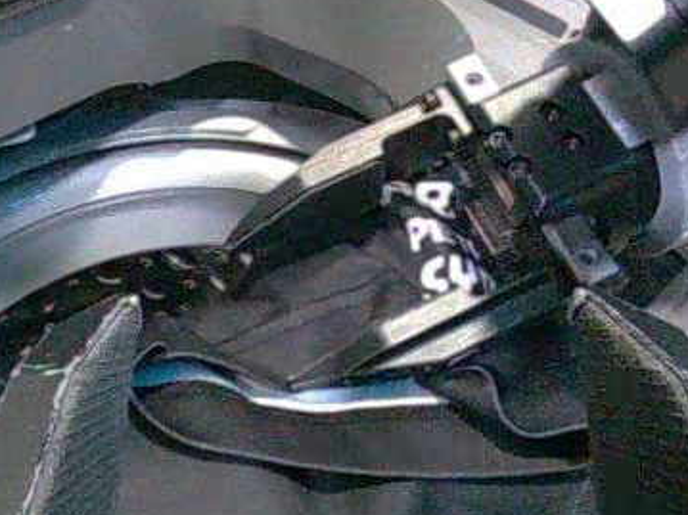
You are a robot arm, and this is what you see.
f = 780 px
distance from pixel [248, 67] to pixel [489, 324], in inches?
Roughly 13.3 in.

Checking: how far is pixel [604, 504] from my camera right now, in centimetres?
Roughly 9.8 cm.

